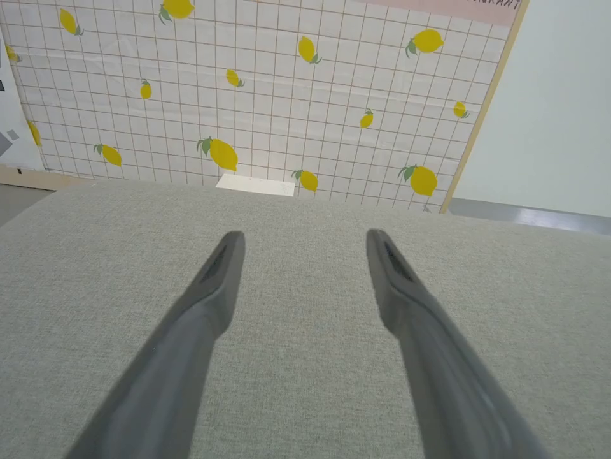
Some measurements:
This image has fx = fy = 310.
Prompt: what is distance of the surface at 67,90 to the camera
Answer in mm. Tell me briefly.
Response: The surface at 67,90 sits 813 mm from the camera.

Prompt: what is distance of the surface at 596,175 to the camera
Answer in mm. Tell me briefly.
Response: The surface at 596,175 sits 1097 mm from the camera.

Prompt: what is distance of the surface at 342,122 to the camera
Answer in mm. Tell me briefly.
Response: The surface at 342,122 sits 853 mm from the camera.

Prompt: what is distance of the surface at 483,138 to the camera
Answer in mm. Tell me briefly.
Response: The surface at 483,138 sits 1031 mm from the camera.

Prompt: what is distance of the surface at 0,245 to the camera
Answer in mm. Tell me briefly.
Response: The surface at 0,245 sits 289 mm from the camera.

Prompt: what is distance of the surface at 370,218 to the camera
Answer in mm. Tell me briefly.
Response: The surface at 370,218 sits 398 mm from the camera.

